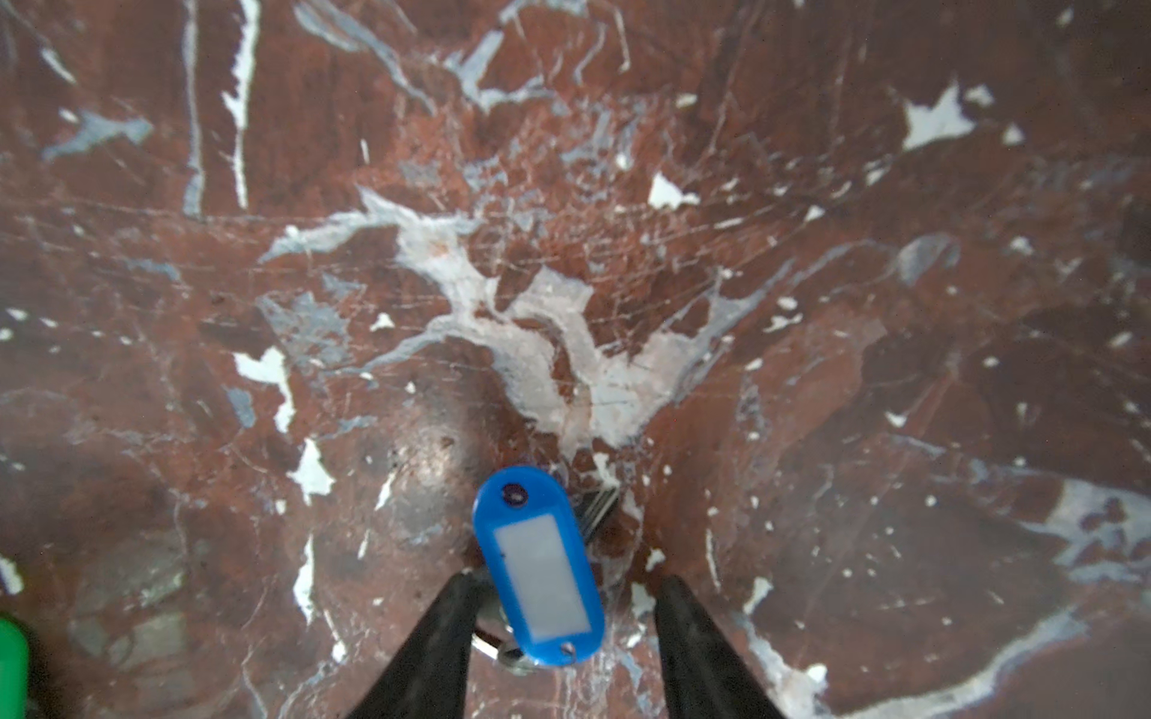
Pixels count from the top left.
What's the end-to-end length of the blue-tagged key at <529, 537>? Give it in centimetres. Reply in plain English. Taking its longest dimension, the blue-tagged key at <529, 537> measures about 5 cm.
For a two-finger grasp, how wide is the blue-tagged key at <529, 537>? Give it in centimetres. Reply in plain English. A gripper closing on the blue-tagged key at <529, 537> needs an opening of about 2 cm.
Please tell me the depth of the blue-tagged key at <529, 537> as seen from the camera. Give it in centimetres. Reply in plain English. The distance between the lens and the blue-tagged key at <529, 537> is 9 cm.
